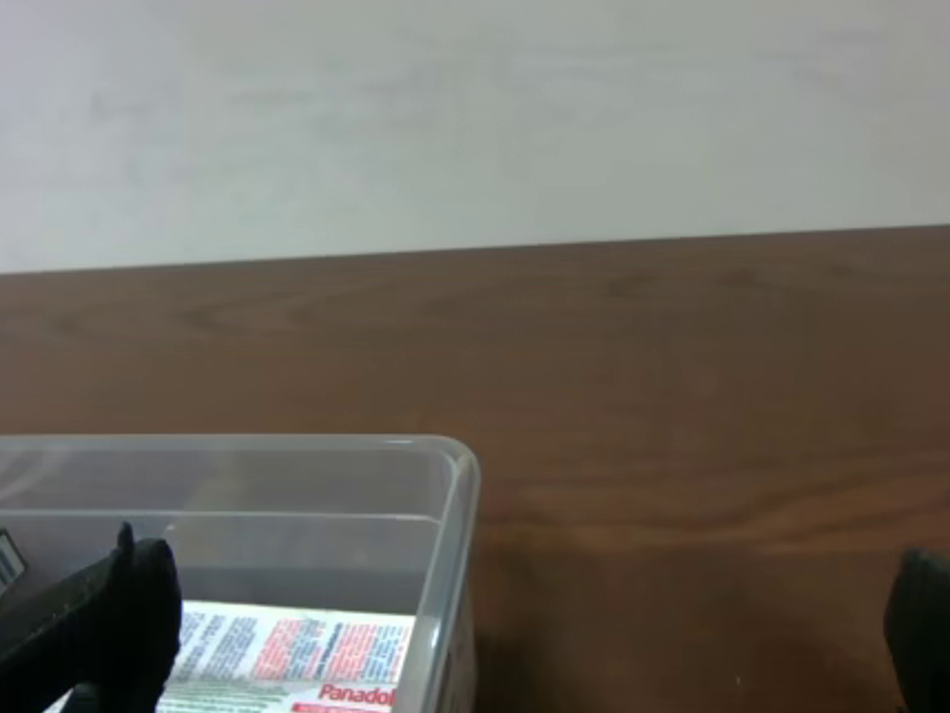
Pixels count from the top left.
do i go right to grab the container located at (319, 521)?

nope

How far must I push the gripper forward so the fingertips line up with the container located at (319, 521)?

Looking down the gripper's axis, the fingertips are behind the container located at (319, 521) by 14.2 cm.

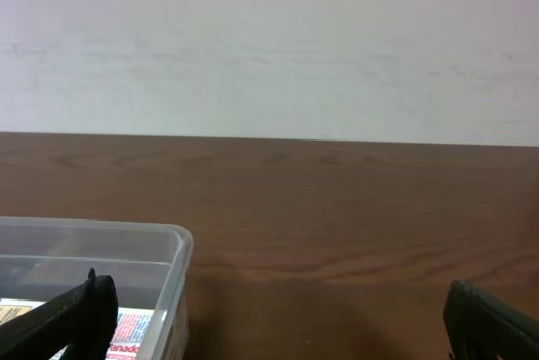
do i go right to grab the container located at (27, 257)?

nope

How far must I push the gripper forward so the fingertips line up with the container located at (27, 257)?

Looking down the gripper's axis, the fingertips are behind the container located at (27, 257) by 13.3 cm.

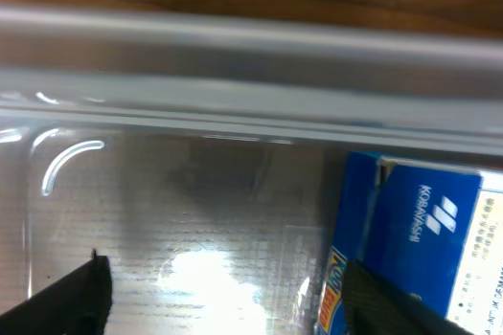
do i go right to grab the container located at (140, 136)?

nope

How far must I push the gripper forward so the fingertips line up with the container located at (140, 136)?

Looking down the gripper's axis, the fingertips are behind the container located at (140, 136) by 4.6 cm.

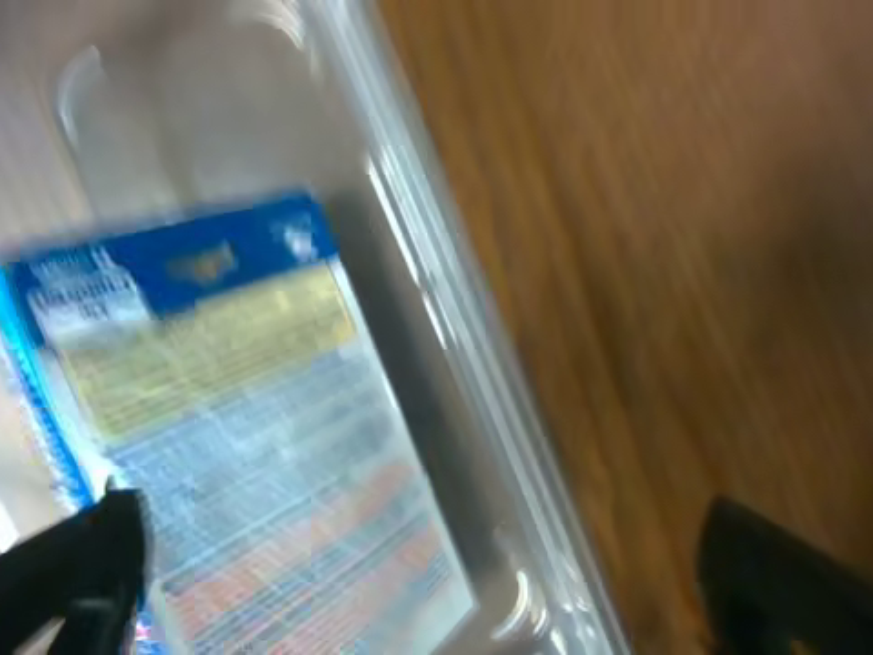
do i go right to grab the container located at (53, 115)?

nope

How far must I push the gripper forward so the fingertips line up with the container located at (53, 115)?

Looking down the gripper's axis, the fingertips are behind the container located at (53, 115) by 18.1 cm.

